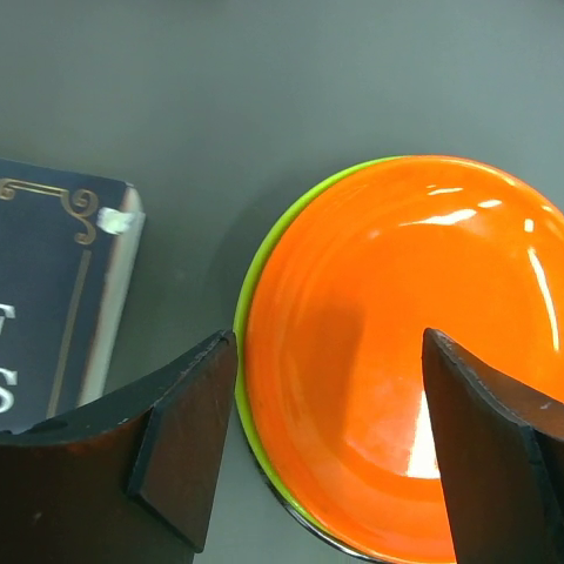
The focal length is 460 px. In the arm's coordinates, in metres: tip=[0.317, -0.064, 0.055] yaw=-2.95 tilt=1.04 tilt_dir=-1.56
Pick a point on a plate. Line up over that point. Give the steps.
Plate: at (410, 243)
Where the gripper would land: (315, 342)
Gap right in the image ~ 0.038 m
Gap up in the image ~ 0.037 m
Image right, in the arm's axes = (cos(yaw), sin(yaw)) = (cos(-2.95), sin(-2.95)) = (-0.982, -0.190)
Image up, in the arm's axes = (-sin(yaw), cos(yaw)) = (0.190, -0.982)
Move = gap right * image right + gap up * image up = 0.038 * (-0.982, -0.190) + 0.037 * (0.190, -0.982) = (-0.030, -0.044) m
Target = tip + move = (0.317, -0.064) + (-0.030, -0.044) = (0.287, -0.108) m
Length of the move = sqrt((-0.030)**2 + (-0.044)**2) = 0.053 m
Lined up to begin with (within 0.02 m)? 0.053 >= 0.02, so no
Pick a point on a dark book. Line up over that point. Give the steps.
Dark book: at (40, 240)
Where the gripper would land: (315, 342)
Gap right in the image ~ -0.089 m
Gap up in the image ~ 0.030 m
Image right, in the arm's axes = (cos(yaw), sin(yaw)) = (cos(-2.95), sin(-2.95)) = (-0.982, -0.190)
Image up, in the arm's axes = (-sin(yaw), cos(yaw)) = (0.190, -0.982)
Move = gap right * image right + gap up * image up = -0.089 * (-0.982, -0.190) + 0.030 * (0.190, -0.982) = (0.093, -0.013) m
Target = tip + move = (0.317, -0.064) + (0.093, -0.013) = (0.410, -0.077) m
Length of the move = sqrt(0.093**2 + (-0.013)**2) = 0.094 m
Lined up to begin with (within 0.02 m)? 0.094 >= 0.02, so no
